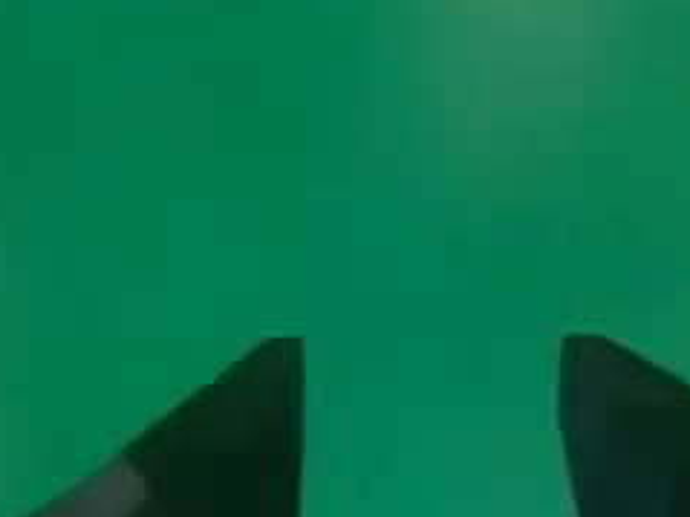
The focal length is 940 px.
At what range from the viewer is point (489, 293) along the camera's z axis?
241 mm

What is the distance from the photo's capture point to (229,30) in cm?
25.2

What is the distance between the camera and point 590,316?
0.775 ft

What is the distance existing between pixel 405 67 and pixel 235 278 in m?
0.073

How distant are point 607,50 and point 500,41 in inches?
1.06

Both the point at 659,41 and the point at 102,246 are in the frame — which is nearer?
the point at 659,41

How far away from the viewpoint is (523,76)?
237mm

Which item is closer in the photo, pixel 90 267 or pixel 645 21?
pixel 645 21

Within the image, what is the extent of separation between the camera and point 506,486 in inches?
9.53

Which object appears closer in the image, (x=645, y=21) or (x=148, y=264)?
(x=645, y=21)

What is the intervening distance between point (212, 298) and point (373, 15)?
3.44 inches

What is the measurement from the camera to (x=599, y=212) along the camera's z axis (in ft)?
0.769

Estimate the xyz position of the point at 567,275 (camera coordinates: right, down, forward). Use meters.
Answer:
(0.056, 0.004, 0.237)

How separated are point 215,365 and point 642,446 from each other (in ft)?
0.610

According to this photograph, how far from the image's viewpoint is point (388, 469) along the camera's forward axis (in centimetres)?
24.8

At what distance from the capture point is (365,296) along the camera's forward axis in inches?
9.75

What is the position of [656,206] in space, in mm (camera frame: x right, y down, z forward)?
(78, -13, 232)

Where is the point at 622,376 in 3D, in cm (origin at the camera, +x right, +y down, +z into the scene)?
(2.7, 1.1, 9.1)

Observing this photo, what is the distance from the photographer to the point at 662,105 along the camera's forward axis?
23.0 cm

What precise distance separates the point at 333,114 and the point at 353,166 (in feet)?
0.049

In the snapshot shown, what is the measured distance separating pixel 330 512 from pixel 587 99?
127 mm
